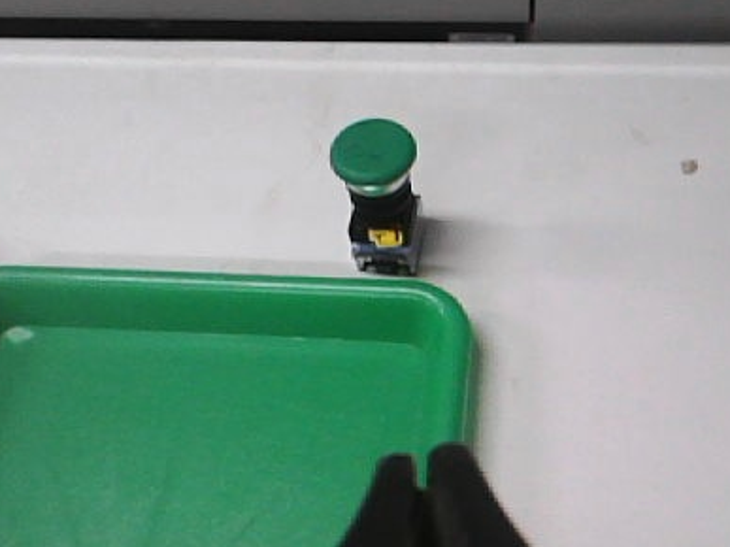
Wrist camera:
Q: What's the spatial distance between pixel column 353, row 430 and pixel column 97, row 325 in centimetres? A rough figure will do. Say it as you would aloud.
A: Fourteen centimetres
Q: What's the camera's distance to pixel column 99, row 385 in centimetres? A rough figure will do. Say it as you would aloud.
A: Forty-four centimetres
Q: Tell which is farther away: pixel column 353, row 430 or pixel column 487, row 204.
A: Pixel column 487, row 204
Q: dist pixel column 244, row 161 to pixel column 378, row 246 in centimetres? A rough figure will do. Say it as you would aloud.
A: Twelve centimetres
Q: Need depth of pixel column 244, row 161 from the camera. Report lengths in centimetres. A rough figure will do. Say it as you would aloud.
A: Fifty-one centimetres
Q: At what distance from the camera does pixel column 97, row 325 appear in centimetres? A rough figure will do. Say it as you would aloud.
A: Forty-six centimetres
Q: how far between pixel column 99, row 385 and pixel column 487, row 204
Report lengths in centimetres. A rough figure will do. Say it as you would aloud.
A: Twenty-one centimetres
